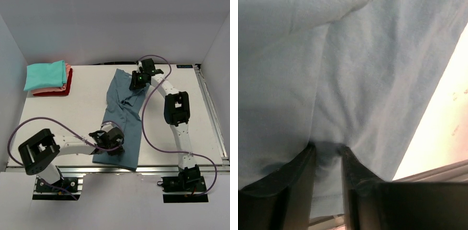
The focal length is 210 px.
Is the cloth seen at 370,78 at a distance of less than 10 centimetres from the tips of the gripper fingers? Write 1 for yes and 0 for no. 1
